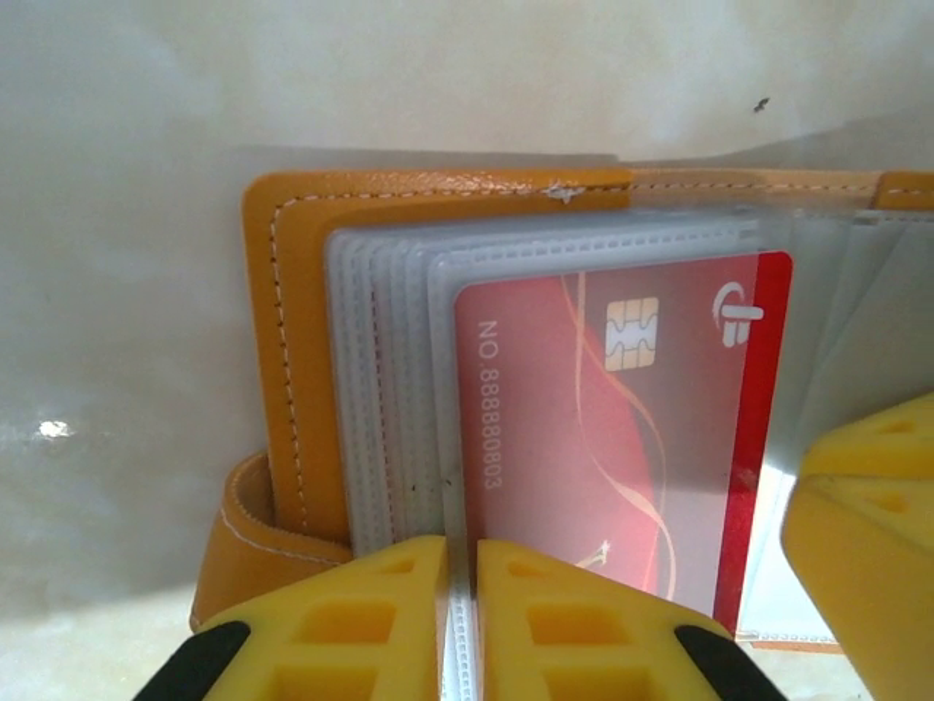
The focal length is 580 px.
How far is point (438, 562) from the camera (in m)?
0.081
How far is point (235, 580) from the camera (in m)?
0.082
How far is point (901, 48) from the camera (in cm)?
9.9
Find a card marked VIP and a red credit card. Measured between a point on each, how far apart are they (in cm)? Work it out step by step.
Card marked VIP: at (631, 317), depth ≈ 8.4 cm
Red credit card: at (618, 386), depth ≈ 8.7 cm
Offset across the image ≈ 1.0 cm
Depth offset = 8.7 − 8.4 = 0.3 cm
Distance = √(offset across the image² + depth offset²) = √(1.0² + 0.3²) = 1.0 cm
